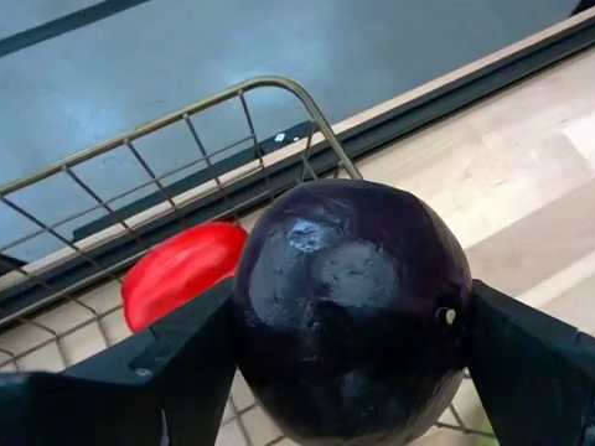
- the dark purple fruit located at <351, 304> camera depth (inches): 3.1
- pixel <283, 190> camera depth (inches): 12.1
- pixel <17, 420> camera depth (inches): 1.4
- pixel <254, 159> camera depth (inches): 12.7
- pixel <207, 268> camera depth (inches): 9.2
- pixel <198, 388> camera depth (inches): 2.9
